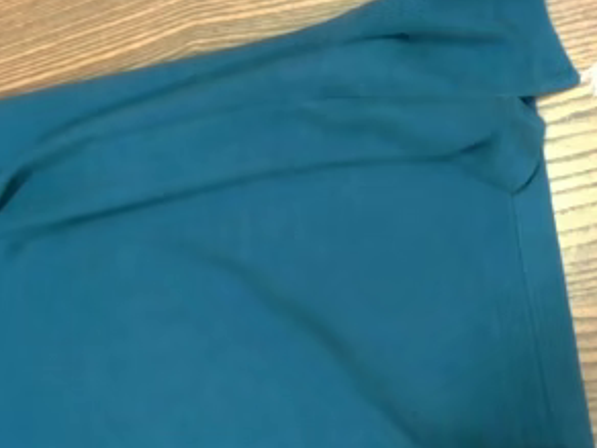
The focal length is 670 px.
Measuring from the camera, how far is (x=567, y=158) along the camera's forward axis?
1.268 feet

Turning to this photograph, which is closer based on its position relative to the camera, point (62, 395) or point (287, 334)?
point (287, 334)

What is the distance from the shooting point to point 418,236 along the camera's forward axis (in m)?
0.405

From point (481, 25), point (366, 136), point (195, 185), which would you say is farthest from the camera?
point (195, 185)

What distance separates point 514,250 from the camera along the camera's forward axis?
39.0 cm

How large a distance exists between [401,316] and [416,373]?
0.116 ft

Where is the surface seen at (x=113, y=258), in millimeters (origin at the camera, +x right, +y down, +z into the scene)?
(-129, 25, 460)

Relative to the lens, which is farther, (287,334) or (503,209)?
(287,334)

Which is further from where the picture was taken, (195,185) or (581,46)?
(195,185)

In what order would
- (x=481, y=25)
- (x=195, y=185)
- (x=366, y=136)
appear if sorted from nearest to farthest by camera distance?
1. (x=481, y=25)
2. (x=366, y=136)
3. (x=195, y=185)

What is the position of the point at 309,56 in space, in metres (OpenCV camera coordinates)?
(0.007, -0.106, 0.426)

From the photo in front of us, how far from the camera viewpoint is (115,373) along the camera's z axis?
45.2 cm

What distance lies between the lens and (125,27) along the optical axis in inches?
18.63

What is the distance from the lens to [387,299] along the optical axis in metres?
0.407

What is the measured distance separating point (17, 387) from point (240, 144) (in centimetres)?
24.1

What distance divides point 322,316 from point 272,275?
41 millimetres

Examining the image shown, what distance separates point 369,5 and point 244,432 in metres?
0.279

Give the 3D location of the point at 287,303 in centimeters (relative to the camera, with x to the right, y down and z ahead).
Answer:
(-0.7, 5.1, 42.4)

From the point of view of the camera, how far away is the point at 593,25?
38.9cm

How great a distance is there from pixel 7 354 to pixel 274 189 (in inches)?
9.24

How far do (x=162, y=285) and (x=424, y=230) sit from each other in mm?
178

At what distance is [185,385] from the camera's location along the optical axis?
1.437ft

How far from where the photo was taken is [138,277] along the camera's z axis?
1.489 ft
